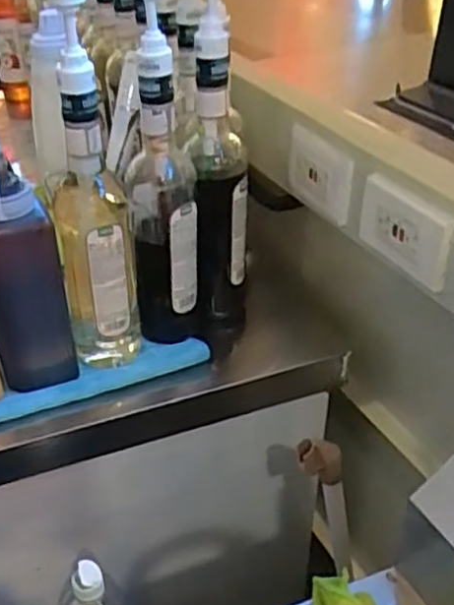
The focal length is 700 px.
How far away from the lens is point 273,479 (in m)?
0.880

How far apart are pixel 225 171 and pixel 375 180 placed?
0.157 m

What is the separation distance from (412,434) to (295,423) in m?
0.161

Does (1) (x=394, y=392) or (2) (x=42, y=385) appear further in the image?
(1) (x=394, y=392)

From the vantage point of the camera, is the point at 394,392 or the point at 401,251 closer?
the point at 401,251

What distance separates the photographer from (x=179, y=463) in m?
0.792

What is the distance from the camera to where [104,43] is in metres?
1.127

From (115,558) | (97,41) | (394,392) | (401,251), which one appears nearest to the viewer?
(401,251)

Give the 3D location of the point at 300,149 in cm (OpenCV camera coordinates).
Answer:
(8.1, -16.9, 81.4)

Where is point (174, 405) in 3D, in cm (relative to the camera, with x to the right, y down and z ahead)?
(-5.6, 11.0, 73.3)

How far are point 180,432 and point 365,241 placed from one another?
0.931ft

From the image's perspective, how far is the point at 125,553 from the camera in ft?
2.761

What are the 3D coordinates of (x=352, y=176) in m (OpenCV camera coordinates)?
(0.127, -0.127, 0.750)

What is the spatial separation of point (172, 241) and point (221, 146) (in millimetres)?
113

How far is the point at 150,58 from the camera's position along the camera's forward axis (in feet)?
2.142

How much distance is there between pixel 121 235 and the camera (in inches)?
27.43

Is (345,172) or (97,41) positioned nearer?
(345,172)

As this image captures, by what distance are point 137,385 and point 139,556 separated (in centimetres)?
25.6

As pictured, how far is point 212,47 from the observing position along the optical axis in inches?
27.73

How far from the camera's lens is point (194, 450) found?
0.791m

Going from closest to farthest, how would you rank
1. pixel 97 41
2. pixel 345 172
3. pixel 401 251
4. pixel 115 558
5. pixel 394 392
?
pixel 401 251 → pixel 345 172 → pixel 115 558 → pixel 394 392 → pixel 97 41

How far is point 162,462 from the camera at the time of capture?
78.0 centimetres

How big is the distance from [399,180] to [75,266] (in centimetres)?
33.7
